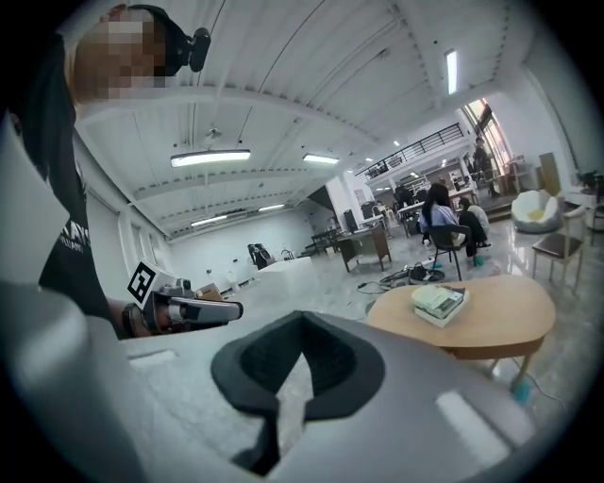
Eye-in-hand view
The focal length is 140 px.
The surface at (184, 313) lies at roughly 6.0 inches from the camera.
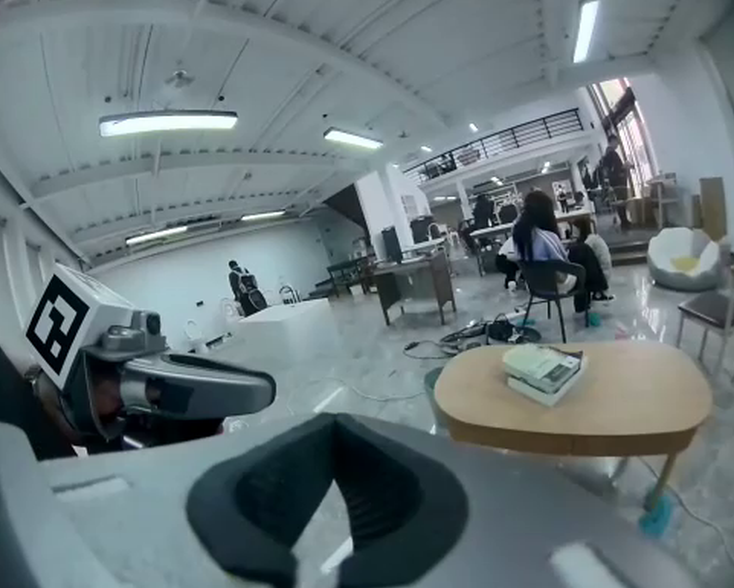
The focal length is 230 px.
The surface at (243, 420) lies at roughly 64.1 inches from the camera.
